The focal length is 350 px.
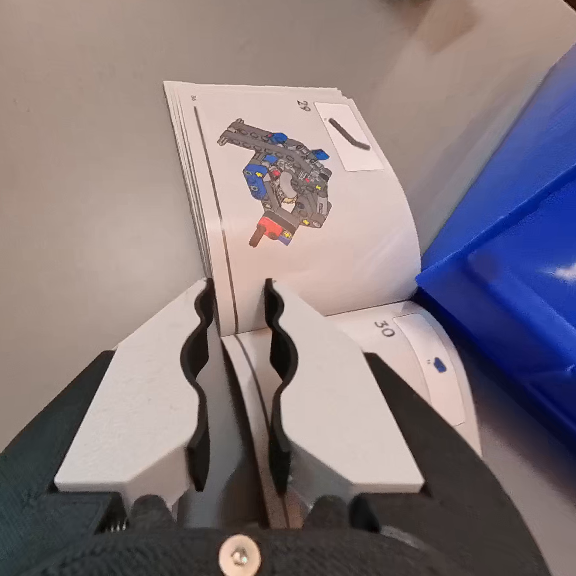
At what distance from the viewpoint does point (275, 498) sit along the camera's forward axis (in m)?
0.136

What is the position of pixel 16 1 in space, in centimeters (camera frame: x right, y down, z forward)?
(-13.5, -14.1, 16.6)

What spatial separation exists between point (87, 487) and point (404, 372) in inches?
5.38

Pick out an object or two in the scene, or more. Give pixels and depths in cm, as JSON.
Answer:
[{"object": "blue bin", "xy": [554, 257], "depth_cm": 24.5}]

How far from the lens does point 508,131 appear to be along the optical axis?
0.902 ft

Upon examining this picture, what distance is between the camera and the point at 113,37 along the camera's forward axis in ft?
0.593

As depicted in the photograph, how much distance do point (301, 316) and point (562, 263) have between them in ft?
0.703

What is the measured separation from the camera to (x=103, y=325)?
0.135 meters

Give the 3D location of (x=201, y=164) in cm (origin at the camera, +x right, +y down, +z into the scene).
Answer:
(-4.3, -5.9, 16.9)

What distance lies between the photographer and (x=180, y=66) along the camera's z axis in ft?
0.626

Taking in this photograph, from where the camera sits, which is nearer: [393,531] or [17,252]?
[393,531]

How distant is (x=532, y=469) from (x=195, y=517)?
0.555 feet

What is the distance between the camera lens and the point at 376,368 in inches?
3.59

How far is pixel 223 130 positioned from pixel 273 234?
0.065m

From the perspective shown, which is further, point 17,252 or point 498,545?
point 17,252

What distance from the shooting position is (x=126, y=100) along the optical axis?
0.564 feet

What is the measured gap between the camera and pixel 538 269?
23.7cm
